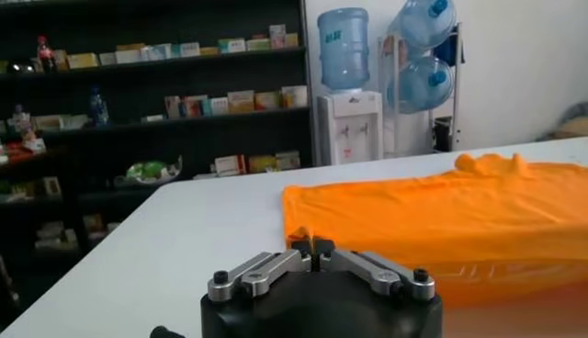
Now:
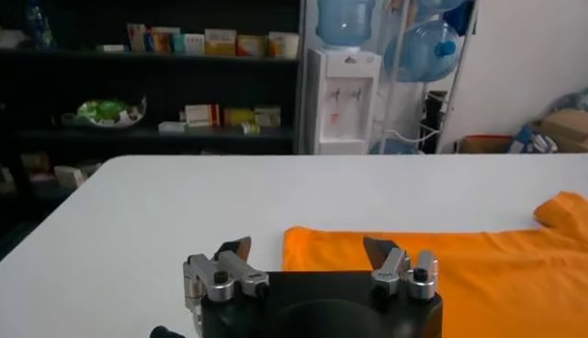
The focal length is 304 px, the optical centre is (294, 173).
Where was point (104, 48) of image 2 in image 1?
[147, 119]
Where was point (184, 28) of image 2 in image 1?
[210, 94]
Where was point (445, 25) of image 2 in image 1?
[436, 59]
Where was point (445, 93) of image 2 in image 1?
[449, 118]
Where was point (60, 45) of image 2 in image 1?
[114, 121]
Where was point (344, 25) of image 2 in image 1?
[344, 71]
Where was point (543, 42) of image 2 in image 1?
[536, 61]
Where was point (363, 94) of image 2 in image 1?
[370, 127]
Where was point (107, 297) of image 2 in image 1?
[173, 250]
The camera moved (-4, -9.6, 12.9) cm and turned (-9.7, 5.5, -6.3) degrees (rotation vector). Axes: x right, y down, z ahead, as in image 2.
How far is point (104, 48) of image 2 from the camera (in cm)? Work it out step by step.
Match in image 1: (147, 119)
Lens distortion: small
Without the rotation = (147, 119) rotated by (9.7, -5.5, 6.3) degrees = (111, 40)
Parallax in y = 40 - 48 = -8 px, too small to triangulate
Estimated depth ~ 142.3 cm
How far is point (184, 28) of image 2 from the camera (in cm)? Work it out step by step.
Match in image 1: (210, 94)
Lens distortion: small
Without the rotation = (210, 94) rotated by (9.7, -5.5, 6.3) degrees = (184, 21)
Parallax in y = 21 - 28 = -7 px, too small to triangulate
Estimated depth ~ 154.7 cm
